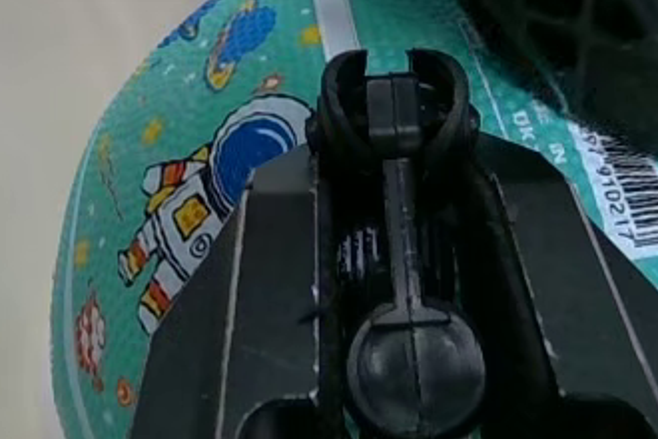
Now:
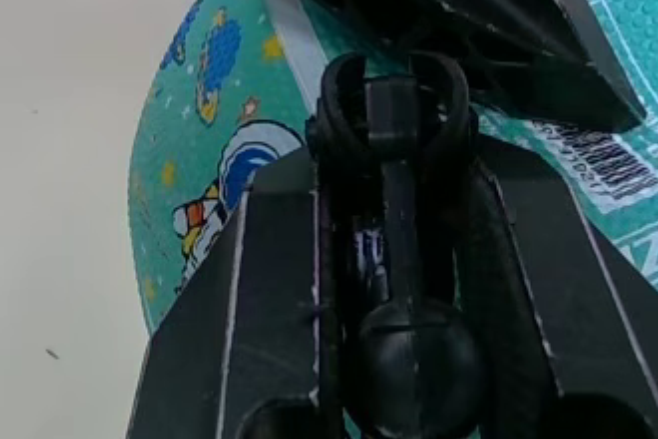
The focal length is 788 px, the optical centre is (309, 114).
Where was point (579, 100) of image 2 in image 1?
moved
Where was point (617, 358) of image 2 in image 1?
on the gripper
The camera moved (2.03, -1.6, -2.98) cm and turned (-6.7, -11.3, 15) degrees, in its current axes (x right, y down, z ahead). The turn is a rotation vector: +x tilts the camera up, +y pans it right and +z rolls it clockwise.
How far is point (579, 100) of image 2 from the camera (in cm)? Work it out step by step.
Match in image 1: it moved, so can't triangulate
Estimated depth ~ 10.9 cm
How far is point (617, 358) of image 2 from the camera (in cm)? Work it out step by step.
Match in image 1: it moves with the camera, so can't triangulate
Estimated depth ~ 6.1 cm
